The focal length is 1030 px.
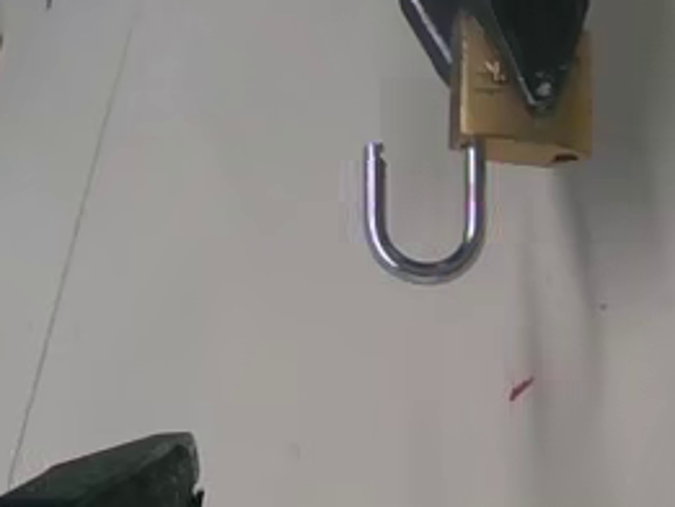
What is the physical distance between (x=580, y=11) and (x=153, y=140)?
28.7 centimetres

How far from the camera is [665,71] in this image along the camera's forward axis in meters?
0.213

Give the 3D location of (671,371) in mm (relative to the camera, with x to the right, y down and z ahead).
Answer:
(59, 21, 175)

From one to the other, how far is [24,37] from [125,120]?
24.9cm

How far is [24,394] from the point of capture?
1.295 ft

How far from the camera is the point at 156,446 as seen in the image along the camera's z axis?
10.0 cm

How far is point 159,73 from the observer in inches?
17.82

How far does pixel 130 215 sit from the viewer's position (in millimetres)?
402

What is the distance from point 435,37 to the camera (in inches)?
6.57

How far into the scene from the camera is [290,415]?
25.4 centimetres

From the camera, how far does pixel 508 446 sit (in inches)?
7.69

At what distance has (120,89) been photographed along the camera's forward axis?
48.3cm

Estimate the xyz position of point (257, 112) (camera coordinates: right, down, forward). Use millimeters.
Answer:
(-26, -46, 358)

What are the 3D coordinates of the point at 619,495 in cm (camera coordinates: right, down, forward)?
(4.9, 4.2, 17.0)

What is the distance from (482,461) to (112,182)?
0.892ft

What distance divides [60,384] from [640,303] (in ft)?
0.807
